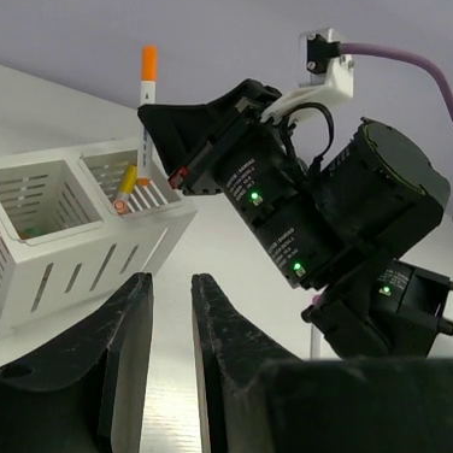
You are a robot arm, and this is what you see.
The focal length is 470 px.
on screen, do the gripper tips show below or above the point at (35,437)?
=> above
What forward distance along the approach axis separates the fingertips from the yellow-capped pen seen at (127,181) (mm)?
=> about 271mm
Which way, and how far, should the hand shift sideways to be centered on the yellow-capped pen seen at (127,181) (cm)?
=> left: 5.8cm
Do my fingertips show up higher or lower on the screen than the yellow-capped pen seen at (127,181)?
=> lower
